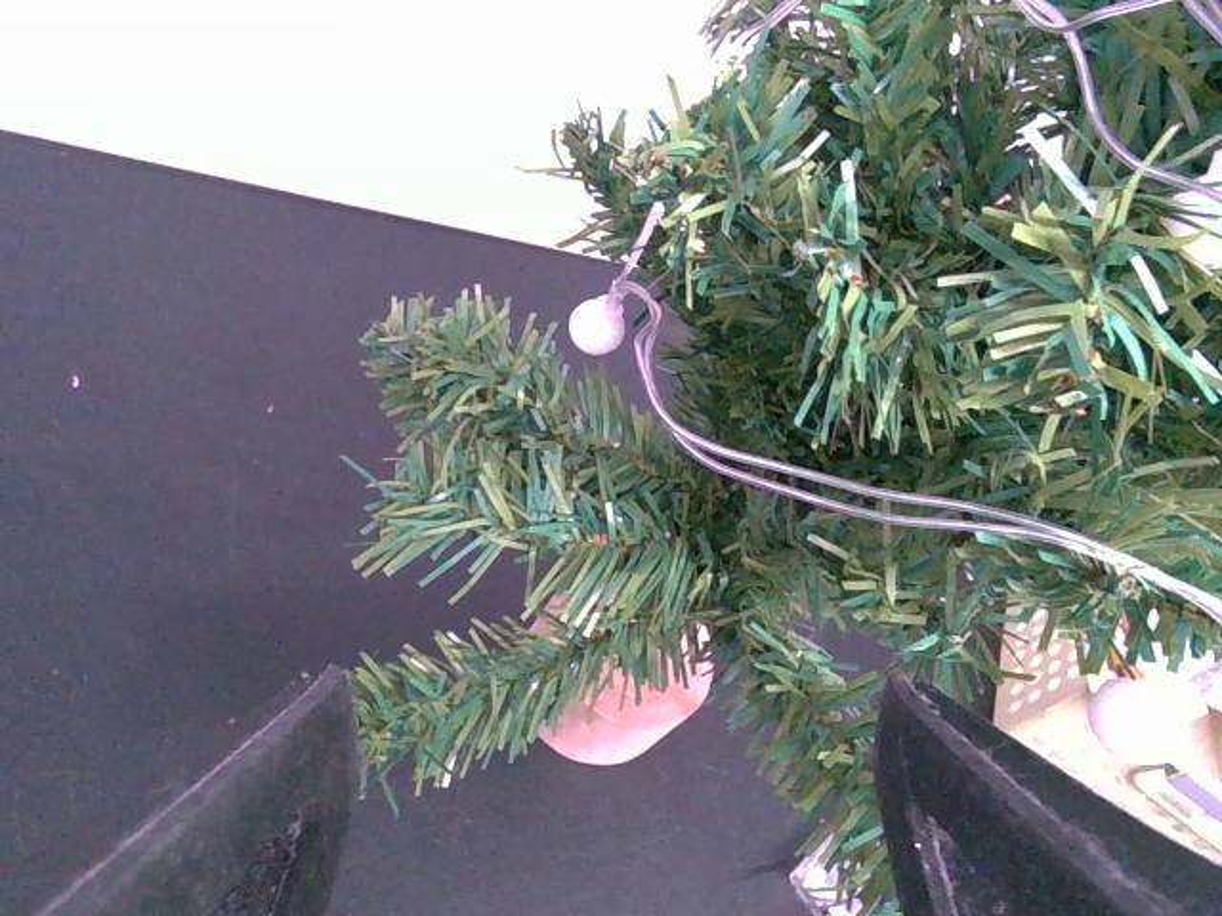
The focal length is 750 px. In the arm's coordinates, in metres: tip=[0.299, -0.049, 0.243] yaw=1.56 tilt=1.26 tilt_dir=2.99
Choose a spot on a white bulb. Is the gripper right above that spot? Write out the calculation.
White bulb: pixel (596, 323)
Spot straight below the gripper: below the picture
Offset right in the picture ≈ 0.004 m
Offset up in the picture ≈ 0.127 m
Picture right, in the arm's axes = (cos(yaw), sin(yaw)) = (cos(1.56), sin(1.56)) = (0.011, 1.000)
Picture up, in the arm's axes = (-sin(yaw), cos(yaw)) = (-1.000, 0.011)
Move = offset right · picture right + offset up · picture up = 0.004 · (0.011, 1.000) + 0.127 · (-1.000, 0.011) = (-0.127, 0.005) m
New position = tip + move = (0.299, -0.049) + (-0.127, 0.005) = (0.172, -0.044) m
Distance to move = √((-0.127)² + 0.005²) = 0.127 m
Lined up (within 0.02 m)? 0.127 ≥ 0.02, so no
